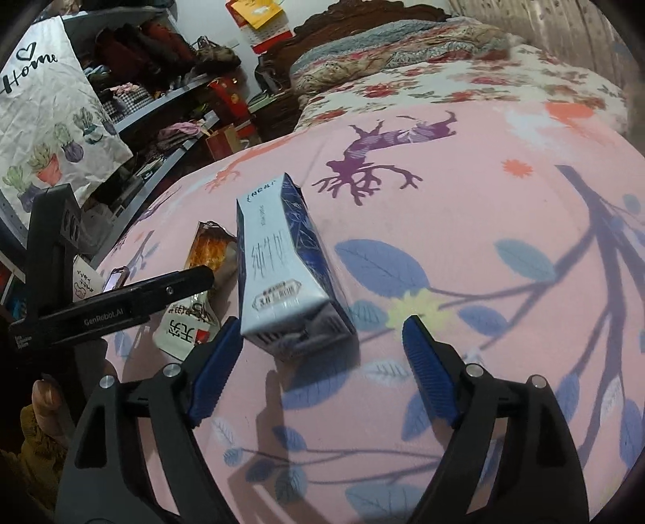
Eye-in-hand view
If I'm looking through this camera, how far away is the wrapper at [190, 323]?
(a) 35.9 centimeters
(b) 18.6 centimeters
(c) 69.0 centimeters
(b) 18.6 centimeters
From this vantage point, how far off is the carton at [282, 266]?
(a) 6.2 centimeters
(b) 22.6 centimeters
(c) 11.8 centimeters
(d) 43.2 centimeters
(c) 11.8 centimeters
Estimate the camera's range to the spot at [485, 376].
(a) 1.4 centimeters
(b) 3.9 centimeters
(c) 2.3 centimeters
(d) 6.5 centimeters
(d) 6.5 centimeters
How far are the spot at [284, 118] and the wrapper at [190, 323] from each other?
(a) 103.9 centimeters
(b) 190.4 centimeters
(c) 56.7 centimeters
(b) 190.4 centimeters
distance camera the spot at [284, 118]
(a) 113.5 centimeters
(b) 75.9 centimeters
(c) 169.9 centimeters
(c) 169.9 centimeters
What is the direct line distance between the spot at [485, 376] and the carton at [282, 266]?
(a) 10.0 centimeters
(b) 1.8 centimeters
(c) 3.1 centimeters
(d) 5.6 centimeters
(a) 10.0 centimeters
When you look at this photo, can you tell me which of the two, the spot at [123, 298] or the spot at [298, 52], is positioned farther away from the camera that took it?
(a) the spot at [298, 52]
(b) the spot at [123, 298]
(a) the spot at [298, 52]
